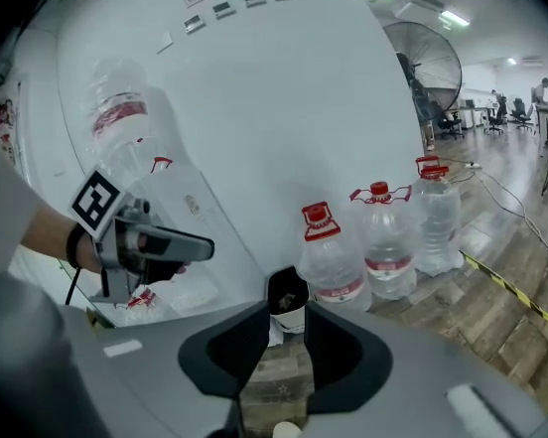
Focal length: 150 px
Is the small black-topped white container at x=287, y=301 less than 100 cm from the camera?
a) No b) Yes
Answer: b) Yes
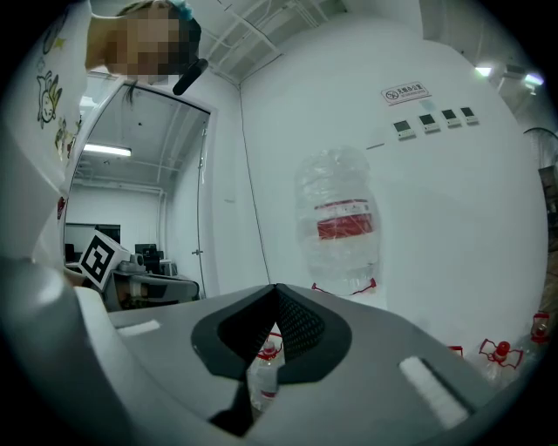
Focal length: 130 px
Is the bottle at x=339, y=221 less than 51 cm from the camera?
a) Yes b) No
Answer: a) Yes
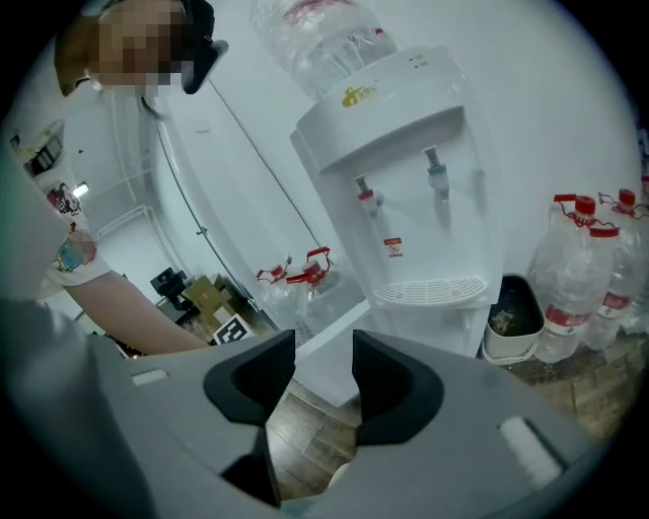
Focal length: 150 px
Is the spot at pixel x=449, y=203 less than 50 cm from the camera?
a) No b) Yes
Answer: b) Yes
